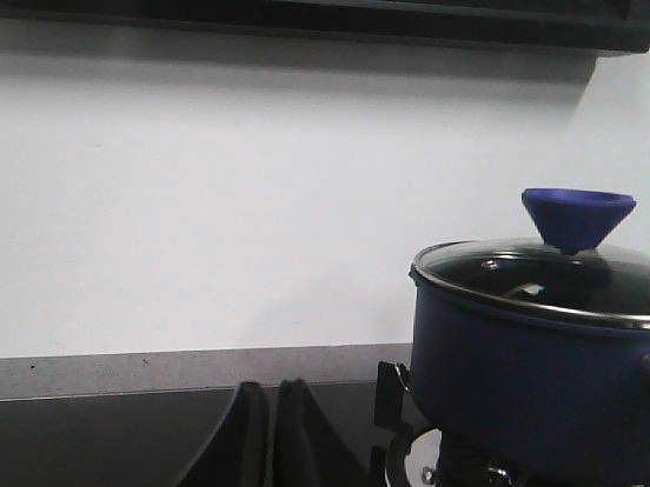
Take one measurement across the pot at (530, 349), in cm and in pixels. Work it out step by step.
Real size ≈ 14.9 cm
Edges: (530, 189), (530, 473)
Size in the image = 473 − 189 = 284 px
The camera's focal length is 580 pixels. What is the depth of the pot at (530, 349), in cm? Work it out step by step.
Distance = focal length × real size ÷ size in the image = 580 × 14.9 ÷ 284 = 30.4 cm
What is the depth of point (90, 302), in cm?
56.3
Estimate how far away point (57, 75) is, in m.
0.501
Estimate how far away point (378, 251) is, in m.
0.605
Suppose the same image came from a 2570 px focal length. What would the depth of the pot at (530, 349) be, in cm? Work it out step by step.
Distance = focal length × real size ÷ size in the image = 2570 × 14.9 ÷ 284 = 134.8 cm
